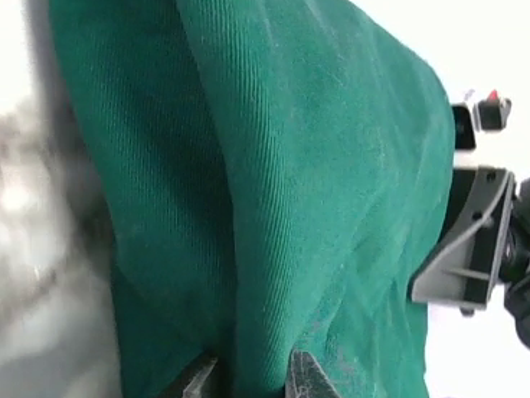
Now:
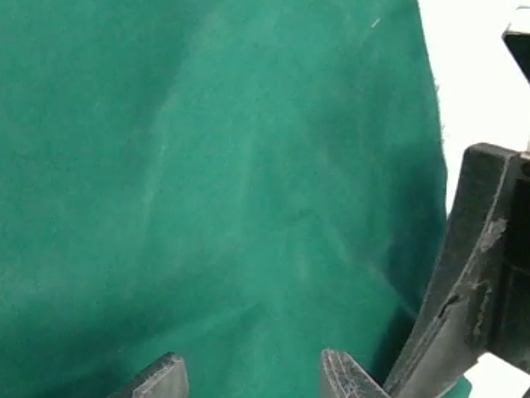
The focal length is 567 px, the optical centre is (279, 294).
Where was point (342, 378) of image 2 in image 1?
on the gripper
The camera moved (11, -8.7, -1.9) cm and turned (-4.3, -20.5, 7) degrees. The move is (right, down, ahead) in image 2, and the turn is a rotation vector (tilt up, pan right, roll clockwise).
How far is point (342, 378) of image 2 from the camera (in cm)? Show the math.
Same point in image 1: it moves with the camera, so can't triangulate
Estimated depth ≈ 12.0 cm
